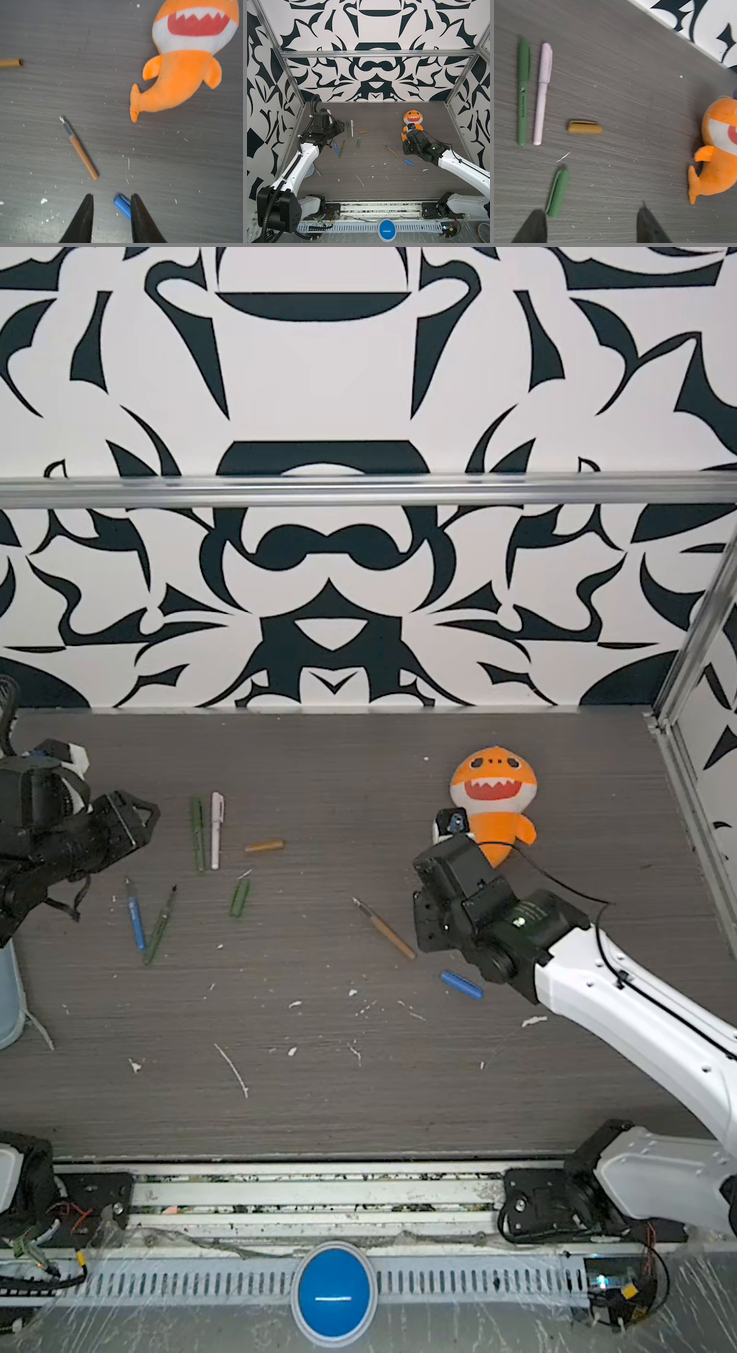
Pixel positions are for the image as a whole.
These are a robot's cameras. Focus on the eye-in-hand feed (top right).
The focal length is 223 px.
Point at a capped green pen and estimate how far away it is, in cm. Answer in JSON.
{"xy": [522, 91], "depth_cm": 29.9}
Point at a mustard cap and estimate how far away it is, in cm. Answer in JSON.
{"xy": [584, 127], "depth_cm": 33.7}
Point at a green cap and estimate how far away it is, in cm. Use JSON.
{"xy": [558, 192], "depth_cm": 29.2}
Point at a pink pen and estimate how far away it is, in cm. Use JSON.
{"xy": [543, 95], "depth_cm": 31.0}
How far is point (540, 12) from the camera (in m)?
0.35
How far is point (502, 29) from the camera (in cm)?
31.1
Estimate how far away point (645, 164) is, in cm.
40.5
